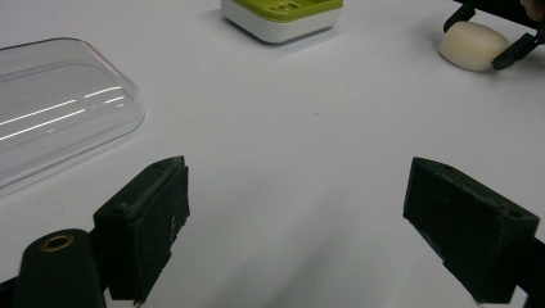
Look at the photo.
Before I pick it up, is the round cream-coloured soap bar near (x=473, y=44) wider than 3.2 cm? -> yes
